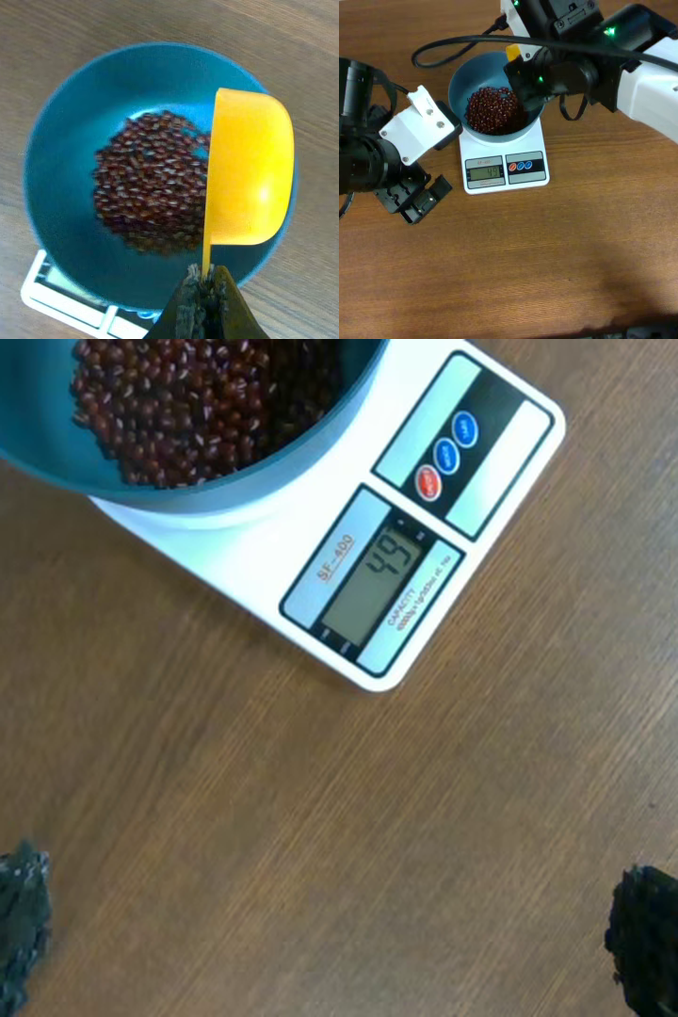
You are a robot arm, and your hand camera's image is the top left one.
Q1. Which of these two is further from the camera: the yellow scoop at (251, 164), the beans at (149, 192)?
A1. beans

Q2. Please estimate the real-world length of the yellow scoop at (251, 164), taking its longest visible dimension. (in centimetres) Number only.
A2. 5.3

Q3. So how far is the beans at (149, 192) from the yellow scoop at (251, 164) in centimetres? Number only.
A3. 16.0

